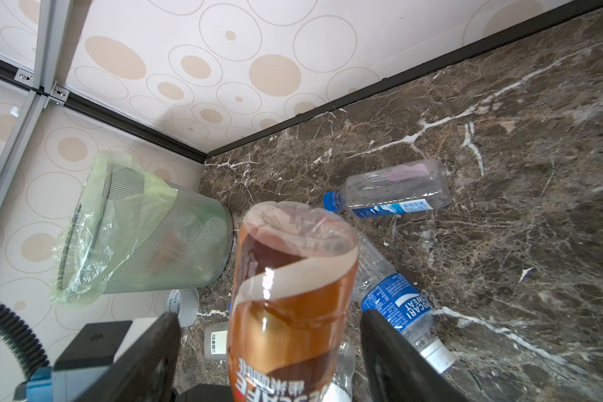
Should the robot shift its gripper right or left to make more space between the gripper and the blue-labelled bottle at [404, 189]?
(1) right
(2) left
(2) left
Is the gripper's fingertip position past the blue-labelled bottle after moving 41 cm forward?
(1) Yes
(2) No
(1) Yes
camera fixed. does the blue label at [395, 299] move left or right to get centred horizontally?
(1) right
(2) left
(2) left
